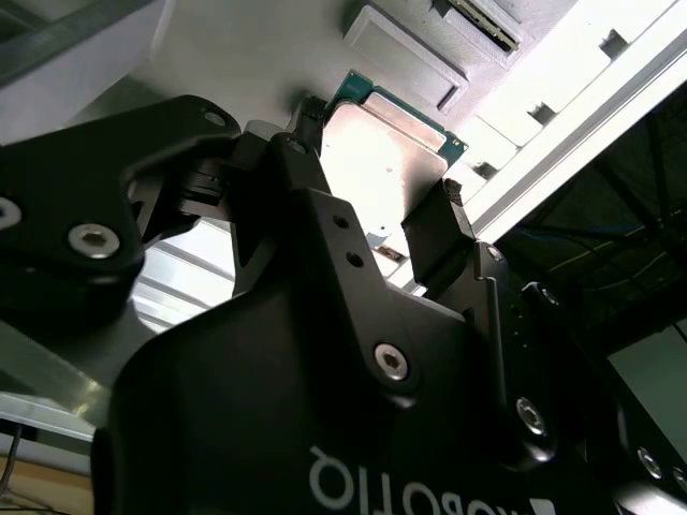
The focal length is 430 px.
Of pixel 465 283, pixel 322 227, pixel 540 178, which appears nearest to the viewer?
pixel 322 227

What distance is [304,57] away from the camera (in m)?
0.20

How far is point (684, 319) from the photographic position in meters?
1.06

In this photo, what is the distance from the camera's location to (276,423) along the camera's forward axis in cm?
6.1

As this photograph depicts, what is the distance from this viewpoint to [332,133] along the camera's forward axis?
0.478 feet

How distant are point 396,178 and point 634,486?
11.1 centimetres

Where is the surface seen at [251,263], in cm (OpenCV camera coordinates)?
(-2.2, 0.2, 10.6)

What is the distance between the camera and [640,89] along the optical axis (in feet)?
0.67

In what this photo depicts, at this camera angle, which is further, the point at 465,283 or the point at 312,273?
the point at 465,283

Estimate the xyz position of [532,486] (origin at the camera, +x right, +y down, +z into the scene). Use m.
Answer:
(0.034, 0.041, 0.075)

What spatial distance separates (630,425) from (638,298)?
1.74 m

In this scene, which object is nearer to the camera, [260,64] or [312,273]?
[312,273]

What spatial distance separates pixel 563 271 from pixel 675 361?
414 millimetres

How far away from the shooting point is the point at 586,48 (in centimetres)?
19.8

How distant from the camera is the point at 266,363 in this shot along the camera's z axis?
0.221 feet

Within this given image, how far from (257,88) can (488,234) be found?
0.16m

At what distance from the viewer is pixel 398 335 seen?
2.95 inches

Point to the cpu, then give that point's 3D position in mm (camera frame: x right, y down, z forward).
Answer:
[389, 161], at (17, -34, 153)
